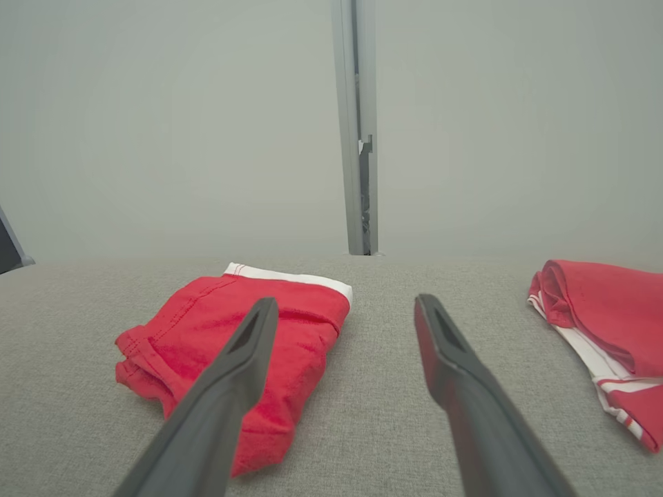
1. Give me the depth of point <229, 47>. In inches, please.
About 27.2 inches.
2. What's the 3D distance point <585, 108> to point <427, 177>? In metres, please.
Somewhere around 0.298 metres.
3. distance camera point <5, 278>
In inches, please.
Around 21.6 inches.
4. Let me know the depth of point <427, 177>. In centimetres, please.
Close to 71.5 centimetres.
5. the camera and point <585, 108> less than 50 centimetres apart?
nope
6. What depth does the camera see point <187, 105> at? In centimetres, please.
It's 74.7 centimetres away.
